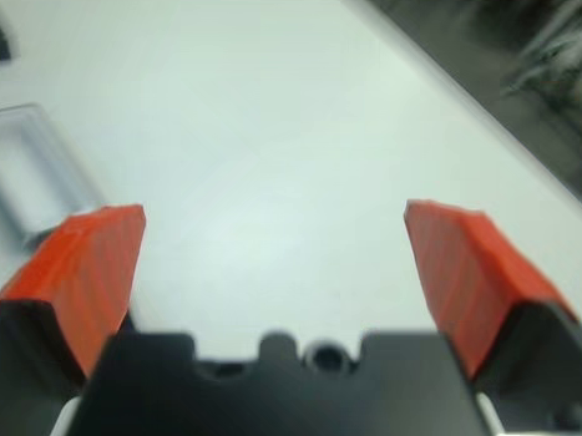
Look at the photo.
What depth would a depth sensor at the camera report for the box at [24, 172] (meters)?
I'd say 0.24 m.
I'd like to know the distance between the box at [24, 172] and pixel [228, 201]. I need it in meters.
0.14 m or so.
Determine whether pixel [448, 15] or pixel [228, 201] is closer to the camera.
The nearer one is pixel [228, 201].
Camera-to-pixel [548, 379] range (meters)?
Depth: 0.07 m.
Straight-line distance, pixel [553, 45] to pixel [448, 15] (meters)?
About 0.77 m.
